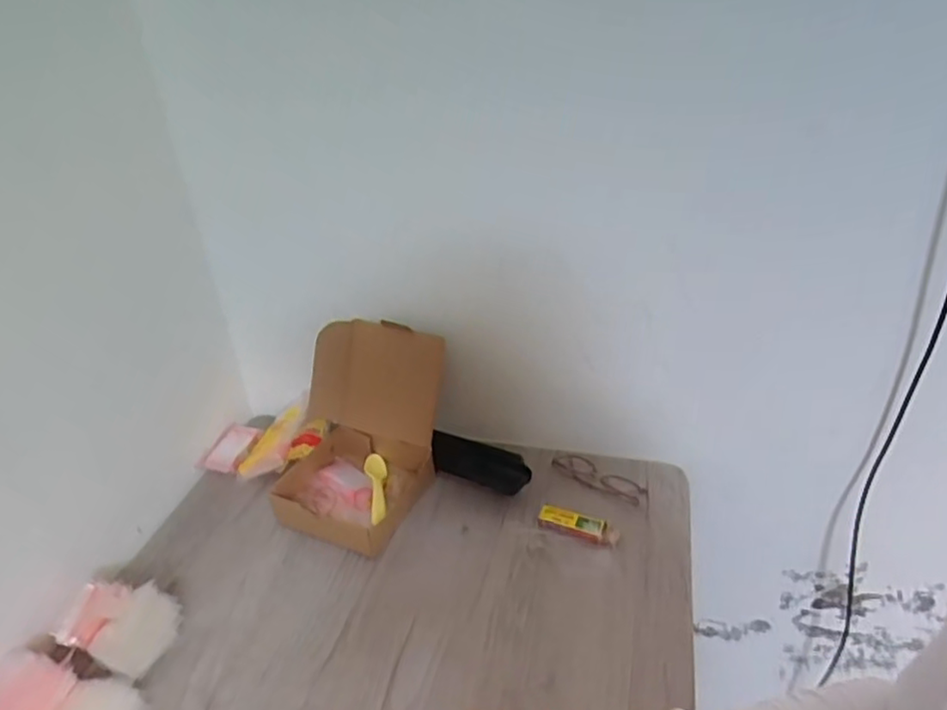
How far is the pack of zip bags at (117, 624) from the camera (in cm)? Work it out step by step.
Opposite edges: (78, 597), (170, 645)
True size ≈ 11.3 cm
Size in the image = √((170 − 78)² + (645 − 597)²) = 104 px
Focal length ≈ 660 px
Distance from the camera = focal length × true size / size in the image = 660 × 11.3 / 104 = 71.7 cm
